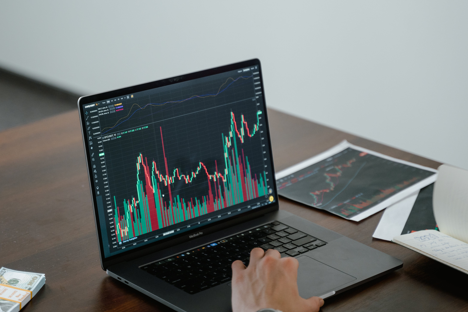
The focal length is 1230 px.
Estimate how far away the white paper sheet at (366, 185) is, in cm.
240.9
